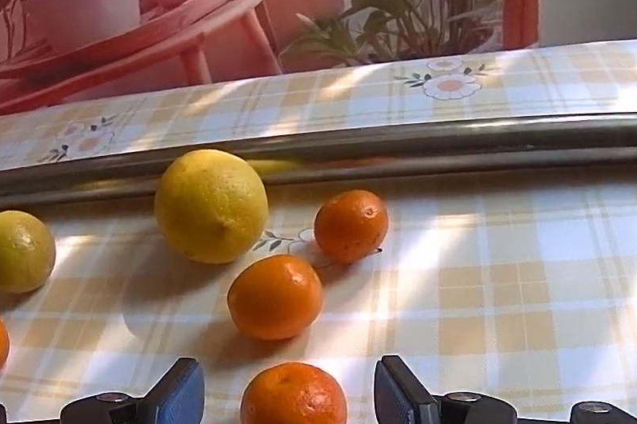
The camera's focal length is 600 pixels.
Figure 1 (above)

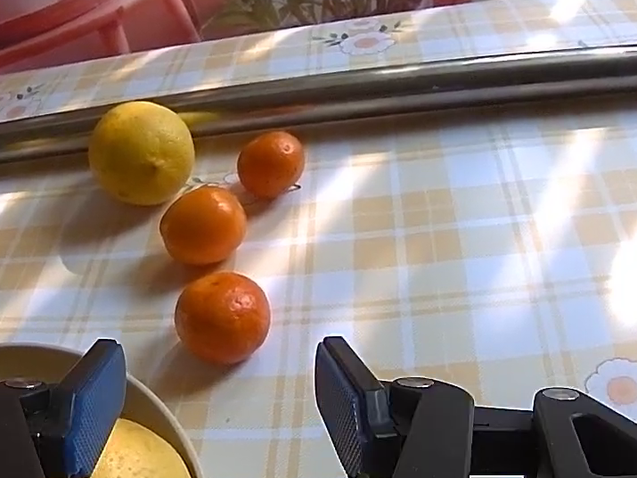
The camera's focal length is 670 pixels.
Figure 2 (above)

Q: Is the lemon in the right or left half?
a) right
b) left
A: b
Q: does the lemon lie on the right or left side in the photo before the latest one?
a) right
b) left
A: b
